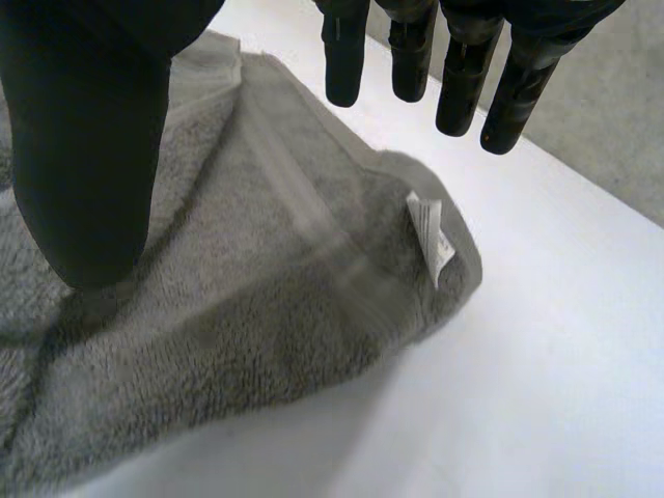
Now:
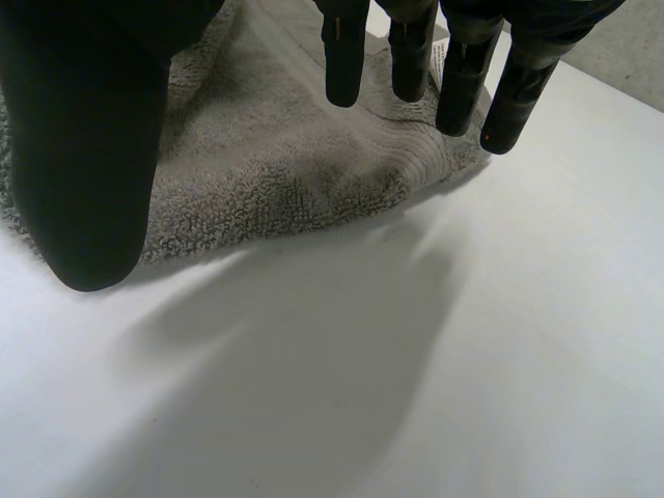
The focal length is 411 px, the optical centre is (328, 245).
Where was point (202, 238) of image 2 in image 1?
[146, 425]
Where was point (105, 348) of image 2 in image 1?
out of view
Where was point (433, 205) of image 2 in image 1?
[404, 359]
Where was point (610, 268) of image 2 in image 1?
[584, 434]
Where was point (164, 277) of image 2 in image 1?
[95, 479]
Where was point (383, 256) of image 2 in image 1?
[343, 434]
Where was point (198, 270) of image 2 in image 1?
[136, 466]
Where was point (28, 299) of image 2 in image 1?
out of view
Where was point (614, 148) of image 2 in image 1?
[599, 270]
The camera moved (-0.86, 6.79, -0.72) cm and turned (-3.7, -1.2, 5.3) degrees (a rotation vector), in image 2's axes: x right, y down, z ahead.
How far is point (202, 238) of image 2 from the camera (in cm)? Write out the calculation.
In image 1: (146, 425)
Lens distortion: small
Corrected for the turn = (146, 425) rotated by (3.7, 1.2, -5.3) degrees = (176, 408)
Parallax in y = 408 - 238 = 170 px
Pixels from centre = 408 - 245 = 163 px
Depth = (focal length * move down - pixels from centre * move ahead) / parallax = (411 * 6.79 - 163 * (-0.72)) / 170 = (2790.69 - (-117.36)) / 170 = 2908.05 / 170 = 17.1 cm
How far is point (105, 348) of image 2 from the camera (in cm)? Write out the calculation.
In image 1: out of view, so can't triangulate
Depth by eye ~ 13.4 cm
